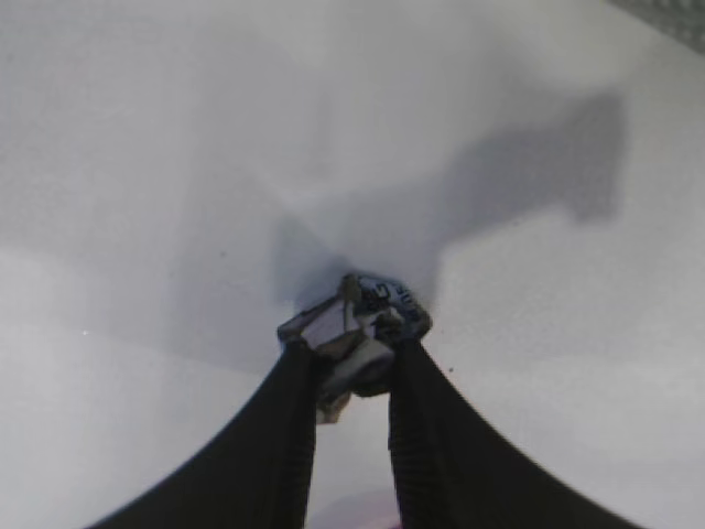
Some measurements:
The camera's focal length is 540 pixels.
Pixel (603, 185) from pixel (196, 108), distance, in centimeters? The Euclidean distance from pixel (603, 185) to pixel (196, 108) measures 8.9cm.
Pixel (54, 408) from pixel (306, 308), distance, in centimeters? The Euclidean distance from pixel (54, 408) to pixel (306, 308) measures 6.5cm.
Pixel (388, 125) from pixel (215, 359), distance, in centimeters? The Euclidean distance from pixel (388, 125) to pixel (215, 359) measures 6.7cm.
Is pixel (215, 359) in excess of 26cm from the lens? Nope
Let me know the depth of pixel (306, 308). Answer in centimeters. The distance from the camera to pixel (306, 308) is 12.5cm.
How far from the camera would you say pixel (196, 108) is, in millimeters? Pixel (196, 108) sits 110mm from the camera.
